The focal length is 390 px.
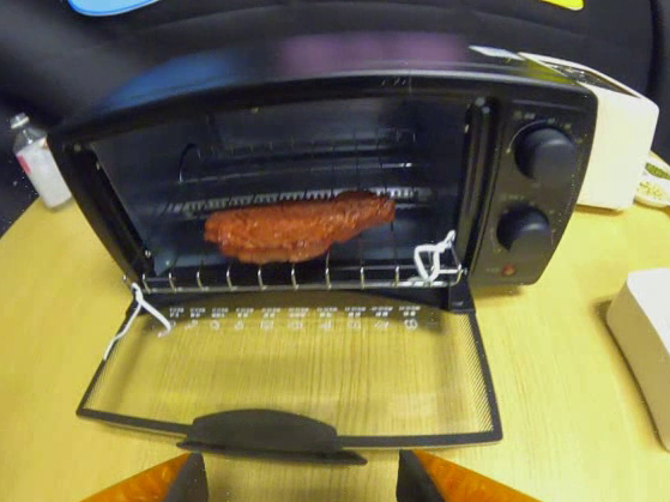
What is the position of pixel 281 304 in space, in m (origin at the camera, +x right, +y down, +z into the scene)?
(-0.044, 0.050, 0.316)

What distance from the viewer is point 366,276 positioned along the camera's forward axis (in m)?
0.28

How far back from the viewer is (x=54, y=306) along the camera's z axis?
1.115ft

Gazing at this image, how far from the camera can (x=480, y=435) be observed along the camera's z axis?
207 mm

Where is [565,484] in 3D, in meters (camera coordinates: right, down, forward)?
(0.152, 0.157, 0.171)

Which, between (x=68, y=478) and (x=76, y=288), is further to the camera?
(x=76, y=288)

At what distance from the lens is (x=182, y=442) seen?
21.7 centimetres

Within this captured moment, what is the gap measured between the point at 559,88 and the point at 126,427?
0.38 metres

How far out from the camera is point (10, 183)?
68.3 centimetres

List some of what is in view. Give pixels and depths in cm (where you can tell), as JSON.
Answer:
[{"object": "wire rack", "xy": [295, 276]}, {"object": "light wooden table", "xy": [559, 360], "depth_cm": 24.8}, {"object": "glass door", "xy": [295, 366]}, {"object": "toaster oven", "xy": [331, 174]}, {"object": "food", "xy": [297, 225]}]

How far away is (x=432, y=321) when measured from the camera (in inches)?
11.41

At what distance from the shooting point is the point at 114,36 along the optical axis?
1.895 feet

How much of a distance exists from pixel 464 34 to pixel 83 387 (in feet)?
2.88

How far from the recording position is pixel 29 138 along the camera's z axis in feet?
1.38

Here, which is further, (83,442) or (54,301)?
(54,301)

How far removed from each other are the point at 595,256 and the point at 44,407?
53.6 centimetres

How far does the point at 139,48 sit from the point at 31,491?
822mm

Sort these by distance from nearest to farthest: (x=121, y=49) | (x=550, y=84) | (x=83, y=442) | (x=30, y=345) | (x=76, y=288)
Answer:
(x=550, y=84) < (x=83, y=442) < (x=30, y=345) < (x=76, y=288) < (x=121, y=49)
